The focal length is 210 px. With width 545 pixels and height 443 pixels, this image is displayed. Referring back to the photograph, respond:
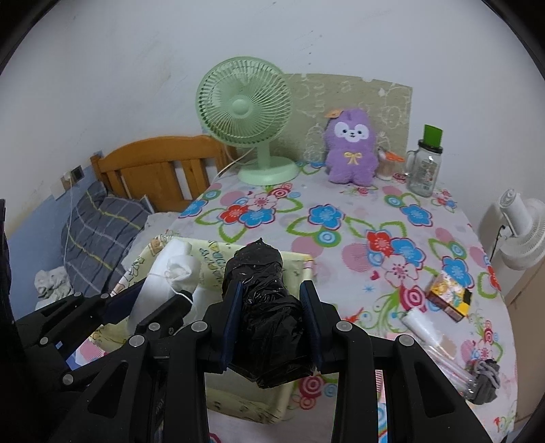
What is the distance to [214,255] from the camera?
23.1 centimetres

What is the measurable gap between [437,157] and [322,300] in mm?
456

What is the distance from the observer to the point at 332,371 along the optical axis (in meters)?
0.067

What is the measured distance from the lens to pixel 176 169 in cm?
79.7

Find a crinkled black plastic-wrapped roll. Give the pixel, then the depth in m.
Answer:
(262, 296), 0.117 m

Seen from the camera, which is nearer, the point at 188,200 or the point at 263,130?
the point at 263,130

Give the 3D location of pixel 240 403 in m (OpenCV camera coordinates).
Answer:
(-0.020, 0.114, 0.106)

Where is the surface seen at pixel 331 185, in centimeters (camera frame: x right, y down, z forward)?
(15.6, -12.3, 51.1)

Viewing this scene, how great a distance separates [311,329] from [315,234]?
0.972 ft

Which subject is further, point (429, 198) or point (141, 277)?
point (429, 198)

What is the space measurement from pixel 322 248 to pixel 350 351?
0.941ft

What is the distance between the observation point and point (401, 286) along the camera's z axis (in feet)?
0.868

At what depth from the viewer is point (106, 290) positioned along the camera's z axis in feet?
2.038

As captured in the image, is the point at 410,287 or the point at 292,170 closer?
the point at 410,287

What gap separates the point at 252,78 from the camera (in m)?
0.338

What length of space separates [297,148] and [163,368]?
66.8 cm

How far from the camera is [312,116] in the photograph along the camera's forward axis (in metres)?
0.551

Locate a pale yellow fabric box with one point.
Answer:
[245,402]

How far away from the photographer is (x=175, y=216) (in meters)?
0.603
